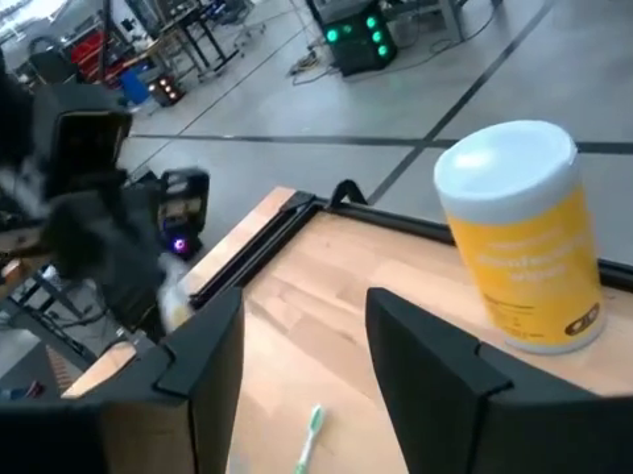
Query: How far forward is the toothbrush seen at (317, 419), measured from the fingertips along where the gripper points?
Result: About 29.6 centimeters.
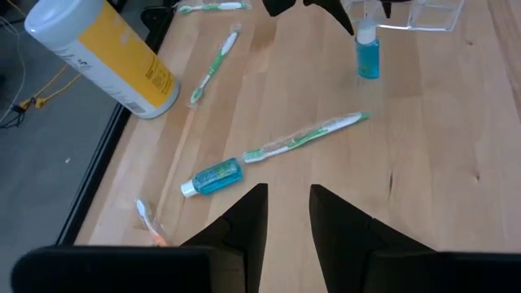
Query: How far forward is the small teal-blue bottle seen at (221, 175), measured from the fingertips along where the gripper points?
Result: About 24.4 centimeters.
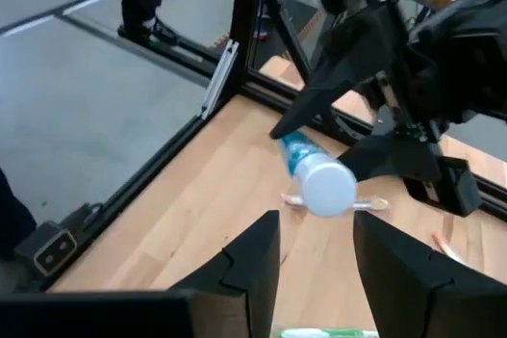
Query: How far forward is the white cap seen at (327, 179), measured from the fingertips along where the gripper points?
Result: About 1.7 centimeters.
